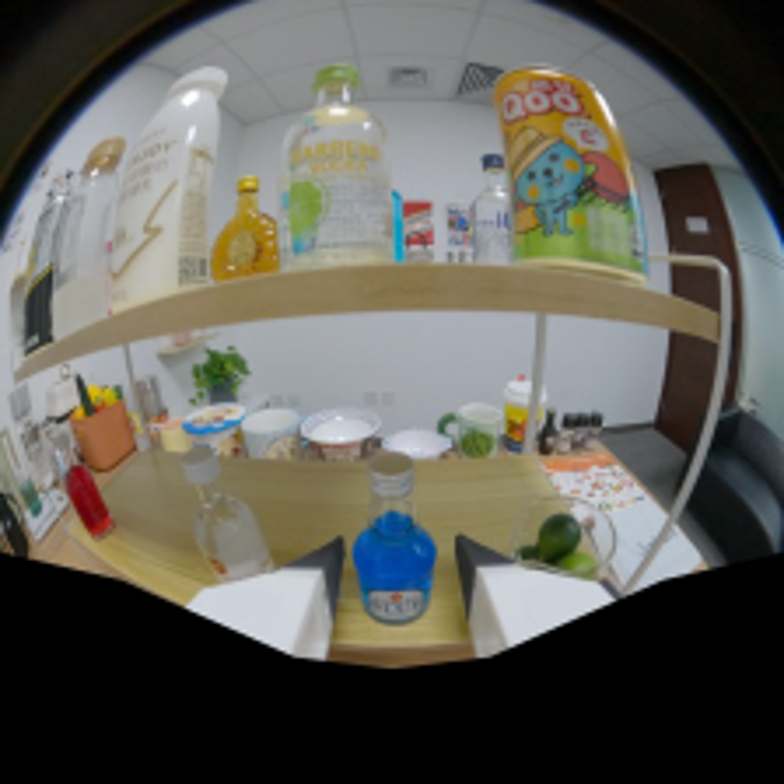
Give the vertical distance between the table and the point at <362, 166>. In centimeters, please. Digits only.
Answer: 20.3
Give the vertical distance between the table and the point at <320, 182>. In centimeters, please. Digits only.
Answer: 19.8
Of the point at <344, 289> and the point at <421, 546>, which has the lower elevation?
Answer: point at <421, 546>
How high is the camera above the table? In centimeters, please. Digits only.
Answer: 16.3
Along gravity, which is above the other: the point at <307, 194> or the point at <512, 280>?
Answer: point at <307, 194>
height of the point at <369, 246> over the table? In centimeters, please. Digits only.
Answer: 17.7
